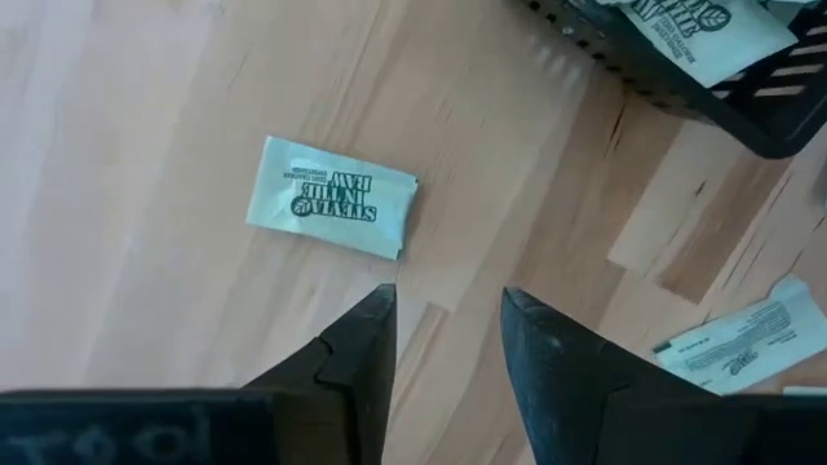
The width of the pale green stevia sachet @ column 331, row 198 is 3 cm.
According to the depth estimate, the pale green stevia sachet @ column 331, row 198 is 16 cm from the camera.
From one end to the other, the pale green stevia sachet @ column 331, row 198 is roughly 6 cm.
